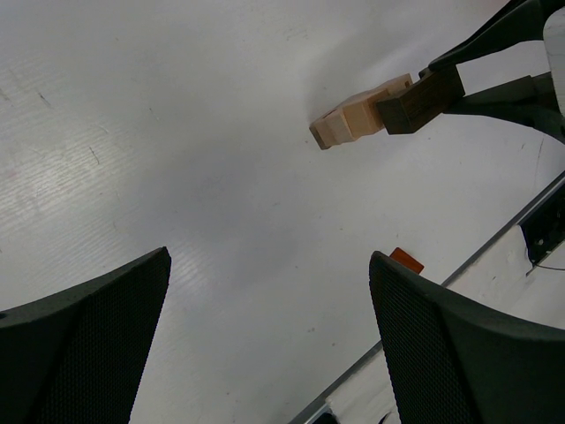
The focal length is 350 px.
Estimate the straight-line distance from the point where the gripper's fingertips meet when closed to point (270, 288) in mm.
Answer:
250

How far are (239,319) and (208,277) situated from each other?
0.061m

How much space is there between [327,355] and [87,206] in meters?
0.322

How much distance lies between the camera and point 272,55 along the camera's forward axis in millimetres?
361

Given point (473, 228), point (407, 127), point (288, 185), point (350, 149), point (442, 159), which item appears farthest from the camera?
point (473, 228)

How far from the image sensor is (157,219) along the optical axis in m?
0.335

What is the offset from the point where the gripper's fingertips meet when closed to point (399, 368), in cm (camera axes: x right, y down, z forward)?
(4.3, 3.1, -4.2)

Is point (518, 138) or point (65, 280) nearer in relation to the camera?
point (65, 280)

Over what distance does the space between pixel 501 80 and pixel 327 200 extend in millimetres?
335

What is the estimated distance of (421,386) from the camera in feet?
0.296

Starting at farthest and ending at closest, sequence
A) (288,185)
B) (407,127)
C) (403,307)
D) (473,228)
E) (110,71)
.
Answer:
(473,228)
(288,185)
(110,71)
(407,127)
(403,307)

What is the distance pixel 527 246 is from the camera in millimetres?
558

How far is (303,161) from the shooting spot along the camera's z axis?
388mm

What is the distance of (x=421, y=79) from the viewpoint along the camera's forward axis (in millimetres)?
259

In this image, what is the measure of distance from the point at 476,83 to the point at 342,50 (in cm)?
22.1

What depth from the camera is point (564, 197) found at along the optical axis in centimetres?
57.1

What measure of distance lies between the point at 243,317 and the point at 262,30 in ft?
1.002

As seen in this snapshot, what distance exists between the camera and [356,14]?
1.291ft

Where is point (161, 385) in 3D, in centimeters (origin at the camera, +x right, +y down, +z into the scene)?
(-12.3, 17.7, 35.4)

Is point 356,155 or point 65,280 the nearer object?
point 65,280

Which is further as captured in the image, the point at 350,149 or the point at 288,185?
the point at 350,149

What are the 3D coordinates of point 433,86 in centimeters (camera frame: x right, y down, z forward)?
(11.5, -9.6, 25.7)

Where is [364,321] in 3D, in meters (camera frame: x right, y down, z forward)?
(0.108, 0.140, 0.449)

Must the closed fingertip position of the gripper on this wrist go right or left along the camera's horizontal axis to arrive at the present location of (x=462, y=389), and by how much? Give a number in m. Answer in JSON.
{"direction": "right", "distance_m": 0.043}

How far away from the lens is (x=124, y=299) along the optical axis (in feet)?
0.353

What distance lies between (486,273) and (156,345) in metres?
0.480

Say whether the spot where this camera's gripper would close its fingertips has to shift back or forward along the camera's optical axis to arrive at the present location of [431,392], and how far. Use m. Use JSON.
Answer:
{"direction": "back", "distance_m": 0.065}
